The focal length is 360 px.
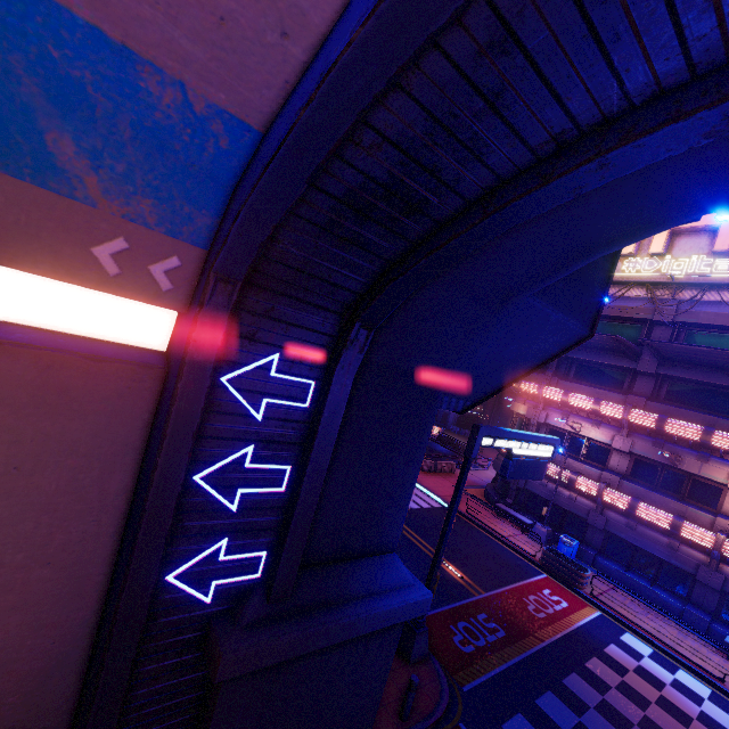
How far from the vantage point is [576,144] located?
326 cm

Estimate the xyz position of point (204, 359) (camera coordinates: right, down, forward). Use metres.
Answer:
(-1.97, -0.06, 4.49)

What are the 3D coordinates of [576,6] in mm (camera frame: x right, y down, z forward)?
(1347, -2271, 2311)

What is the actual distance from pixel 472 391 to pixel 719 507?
16.5 meters

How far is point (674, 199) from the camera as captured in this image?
4566 millimetres

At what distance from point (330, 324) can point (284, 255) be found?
1.35 metres

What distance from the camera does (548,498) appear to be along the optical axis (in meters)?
23.6

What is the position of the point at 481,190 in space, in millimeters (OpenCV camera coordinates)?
(1258, -1872, 3928)

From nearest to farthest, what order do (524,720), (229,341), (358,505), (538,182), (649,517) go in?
(538,182)
(229,341)
(358,505)
(524,720)
(649,517)

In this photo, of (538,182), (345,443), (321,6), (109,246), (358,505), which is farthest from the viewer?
(358,505)

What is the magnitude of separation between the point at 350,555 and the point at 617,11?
7.80 metres

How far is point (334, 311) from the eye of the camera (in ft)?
18.0

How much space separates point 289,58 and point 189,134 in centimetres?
123

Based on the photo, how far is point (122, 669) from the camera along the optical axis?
470 centimetres

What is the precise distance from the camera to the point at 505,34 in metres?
2.51

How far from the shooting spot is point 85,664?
517 cm

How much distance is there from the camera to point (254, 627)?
552cm

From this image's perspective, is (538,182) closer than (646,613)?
Yes

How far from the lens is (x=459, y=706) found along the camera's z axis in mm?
9984

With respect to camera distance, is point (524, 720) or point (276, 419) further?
point (524, 720)

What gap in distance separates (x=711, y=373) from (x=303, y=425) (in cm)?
2283

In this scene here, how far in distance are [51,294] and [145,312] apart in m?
0.96

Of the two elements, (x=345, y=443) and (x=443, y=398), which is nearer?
(x=345, y=443)
